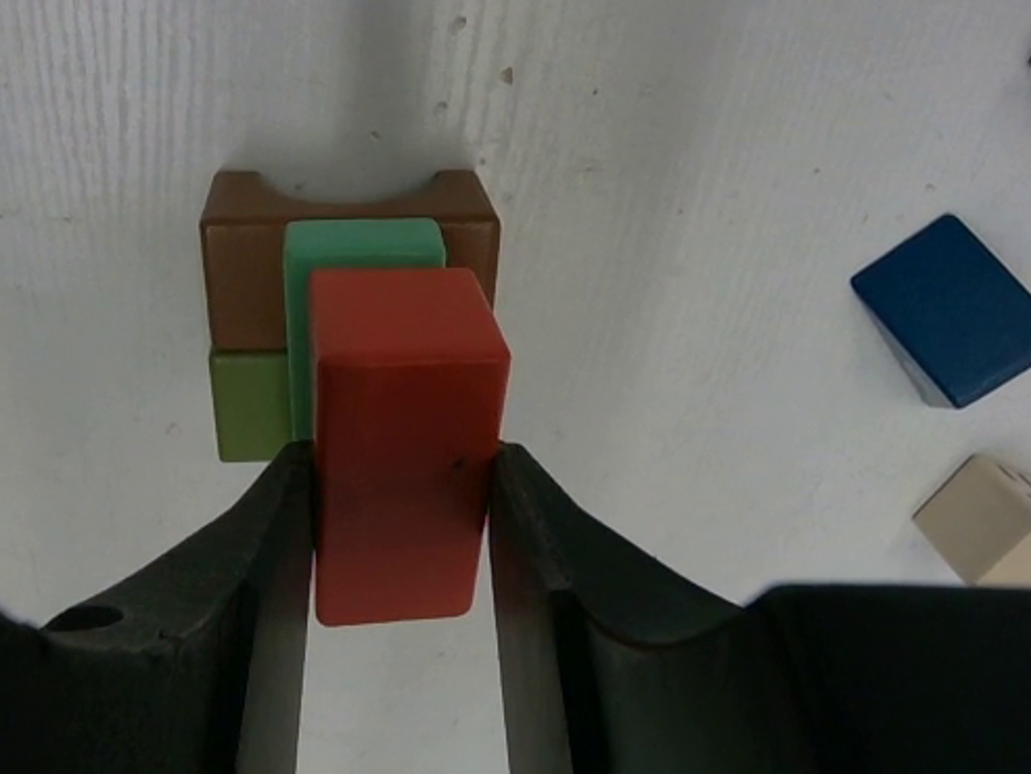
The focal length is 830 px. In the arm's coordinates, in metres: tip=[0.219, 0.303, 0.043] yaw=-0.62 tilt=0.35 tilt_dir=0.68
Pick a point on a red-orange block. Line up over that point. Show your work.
Red-orange block: at (400, 442)
Spot straight below the gripper: (408, 438)
Gap right in the image ≈ -0.003 m
Gap up in the image ≈ 0.010 m
Image right, in the arm's axes = (cos(yaw), sin(yaw)) = (cos(-0.62), sin(-0.62)) = (0.814, -0.581)
Image up, in the arm's axes = (-sin(yaw), cos(yaw)) = (0.581, 0.814)
Move = gap right · image right + gap up · image up = -0.003 · (0.814, -0.581) + 0.010 · (0.581, 0.814) = (0.003, 0.010) m
New position = tip + move = (0.219, 0.303) + (0.003, 0.010) = (0.222, 0.313) m
Distance to move = √(0.003² + 0.010²) = 0.010 m
Already lined up (within 0.02 m)? 0.010 < 0.02, so yes
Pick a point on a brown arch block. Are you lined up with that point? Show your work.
Brown arch block: at (243, 252)
Spot straight below the gripper: (408, 438)
Gap right in the image ≈ -0.030 m
Gap up in the image ≈ 0.024 m
Image right, in the arm's axes = (cos(yaw), sin(yaw)) = (cos(-0.62), sin(-0.62)) = (0.814, -0.581)
Image up, in the arm's axes = (-sin(yaw), cos(yaw)) = (0.581, 0.814)
Move = gap right · image right + gap up · image up = -0.030 · (0.814, -0.581) + 0.024 · (0.581, 0.814) = (-0.010, 0.037) m
New position = tip + move = (0.219, 0.303) + (-0.010, 0.037) = (0.209, 0.340) m
Distance to move = √((-0.010)² + 0.037²) = 0.038 m
Lined up (within 0.02 m)? 0.038 ≥ 0.02, so no
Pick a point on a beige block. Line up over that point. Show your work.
Beige block: at (996, 519)
Spot straight below the gripper: (408, 438)
Gap right in the image ≈ 0.175 m
Gap up in the image ≈ -0.075 m
Image right, in the arm's axes = (cos(yaw), sin(yaw)) = (cos(-0.62), sin(-0.62)) = (0.814, -0.581)
Image up, in the arm's axes = (-sin(yaw), cos(yaw)) = (0.581, 0.814)
Move = gap right · image right + gap up · image up = 0.175 · (0.814, -0.581) + (-0.075) · (0.581, 0.814) = (0.099, -0.163) m
New position = tip + move = (0.219, 0.303) + (0.099, -0.163) = (0.318, 0.140) m
Distance to move = √(0.099² + (-0.163)²) = 0.191 m
Already lined up (within 0.02 m)? 0.191 ≥ 0.02, so no
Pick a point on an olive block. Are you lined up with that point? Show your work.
Olive block: at (245, 402)
Spot straight below the gripper: (408, 438)
Gap right in the image ≈ -0.033 m
Gap up in the image ≈ -0.011 m (measured parallel to the ground, though from here the point appears above the landing spot)
Image right, in the arm's axes = (cos(yaw), sin(yaw)) = (cos(-0.62), sin(-0.62)) = (0.814, -0.581)
Image up, in the arm's axes = (-sin(yaw), cos(yaw)) = (0.581, 0.814)
Move = gap right · image right + gap up · image up = -0.033 · (0.814, -0.581) + (-0.011) · (0.581, 0.814) = (-0.033, 0.010) m
New position = tip + move = (0.219, 0.303) + (-0.033, 0.010) = (0.186, 0.313) m
Distance to move = √((-0.033)² + 0.010²) = 0.034 m
Lined up (within 0.02 m)? 0.034 ≥ 0.02, so no
